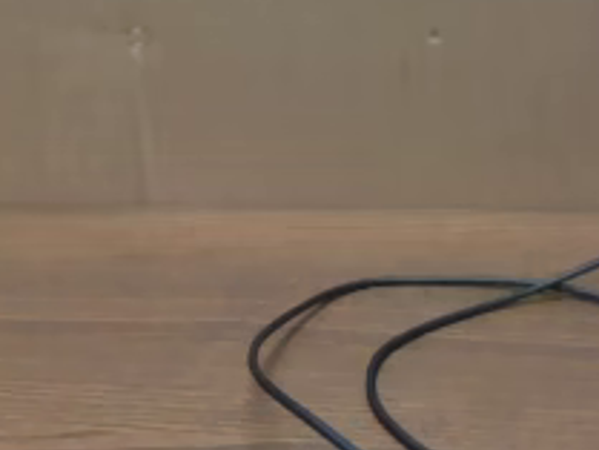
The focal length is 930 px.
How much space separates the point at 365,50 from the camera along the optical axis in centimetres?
60.4

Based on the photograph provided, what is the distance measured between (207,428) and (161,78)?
282 millimetres

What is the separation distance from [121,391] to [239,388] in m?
0.058

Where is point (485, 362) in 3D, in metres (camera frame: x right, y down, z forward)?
(0.089, 0.068, 0.469)

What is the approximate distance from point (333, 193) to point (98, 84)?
0.177 metres

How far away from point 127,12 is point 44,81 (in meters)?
0.078

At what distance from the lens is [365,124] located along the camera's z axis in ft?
2.045

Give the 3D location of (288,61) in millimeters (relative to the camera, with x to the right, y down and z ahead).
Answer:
(-10, -106, 611)

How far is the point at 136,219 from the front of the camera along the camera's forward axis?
0.639 m

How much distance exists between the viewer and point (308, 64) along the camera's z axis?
61.1cm

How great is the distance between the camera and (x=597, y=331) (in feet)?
1.620

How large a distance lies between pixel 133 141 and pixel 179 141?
0.033m

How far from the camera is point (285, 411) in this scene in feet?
1.420

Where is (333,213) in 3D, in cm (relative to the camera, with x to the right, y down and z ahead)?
(2.1, -0.8, 63.4)

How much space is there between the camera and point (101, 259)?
0.583 meters

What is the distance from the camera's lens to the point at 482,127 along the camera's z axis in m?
0.618

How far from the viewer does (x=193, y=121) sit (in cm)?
63.2

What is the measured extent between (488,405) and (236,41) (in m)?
0.294
